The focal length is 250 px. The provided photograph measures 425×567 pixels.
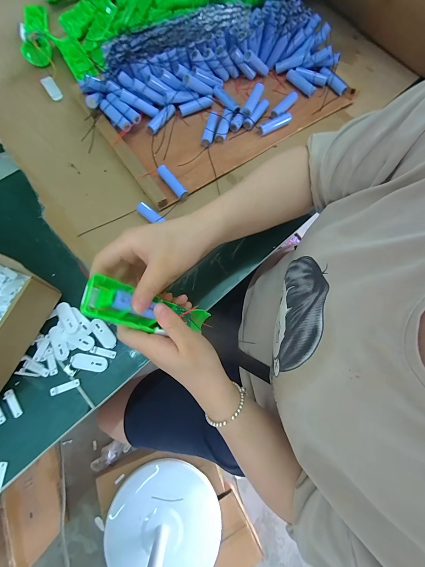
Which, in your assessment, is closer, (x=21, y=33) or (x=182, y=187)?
(x=182, y=187)

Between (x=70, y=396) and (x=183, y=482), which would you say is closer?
(x=70, y=396)

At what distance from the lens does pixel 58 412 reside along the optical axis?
331 millimetres

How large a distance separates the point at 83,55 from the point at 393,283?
66.2cm

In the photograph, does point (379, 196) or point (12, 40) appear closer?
point (379, 196)

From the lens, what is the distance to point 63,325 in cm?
35.9

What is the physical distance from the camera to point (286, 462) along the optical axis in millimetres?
298

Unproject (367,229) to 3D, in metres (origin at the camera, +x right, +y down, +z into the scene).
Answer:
(0.144, -0.050, 0.232)

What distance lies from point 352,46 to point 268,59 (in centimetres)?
26.4

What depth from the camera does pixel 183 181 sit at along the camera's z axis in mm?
434

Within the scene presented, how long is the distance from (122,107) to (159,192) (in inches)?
6.91

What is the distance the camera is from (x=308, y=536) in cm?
26.8

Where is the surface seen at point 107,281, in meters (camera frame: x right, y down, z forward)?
(-0.107, -0.002, 0.255)

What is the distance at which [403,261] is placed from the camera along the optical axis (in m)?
0.193

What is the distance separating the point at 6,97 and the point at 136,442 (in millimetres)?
712

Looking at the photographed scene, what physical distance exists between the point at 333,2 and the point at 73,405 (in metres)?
0.988

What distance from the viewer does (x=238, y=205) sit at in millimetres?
298

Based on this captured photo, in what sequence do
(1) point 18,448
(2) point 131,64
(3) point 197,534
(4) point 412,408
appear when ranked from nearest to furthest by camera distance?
1. (4) point 412,408
2. (1) point 18,448
3. (2) point 131,64
4. (3) point 197,534

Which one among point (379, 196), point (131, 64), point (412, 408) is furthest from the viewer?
point (131, 64)

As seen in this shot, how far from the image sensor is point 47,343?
353 millimetres

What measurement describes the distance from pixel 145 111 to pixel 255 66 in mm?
236

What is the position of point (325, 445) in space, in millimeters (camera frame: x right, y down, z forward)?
(102, 147, 227)

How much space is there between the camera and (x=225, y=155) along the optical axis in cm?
45.5
